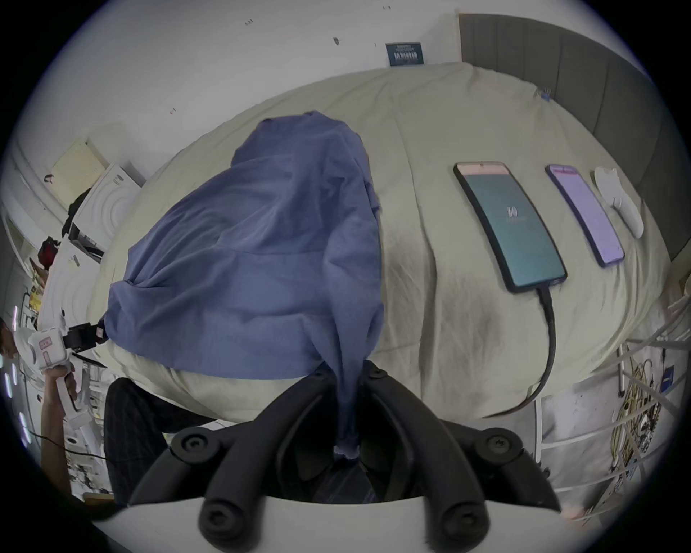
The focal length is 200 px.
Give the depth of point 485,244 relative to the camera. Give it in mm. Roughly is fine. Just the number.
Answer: 160
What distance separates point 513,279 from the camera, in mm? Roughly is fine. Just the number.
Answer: 135
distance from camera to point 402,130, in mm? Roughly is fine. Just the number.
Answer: 250
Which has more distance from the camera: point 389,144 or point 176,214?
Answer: point 176,214
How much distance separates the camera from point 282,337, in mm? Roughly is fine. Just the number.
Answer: 161
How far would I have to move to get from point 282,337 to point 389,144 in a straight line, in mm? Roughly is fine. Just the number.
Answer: 272
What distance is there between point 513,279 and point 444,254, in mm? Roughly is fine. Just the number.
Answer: 67
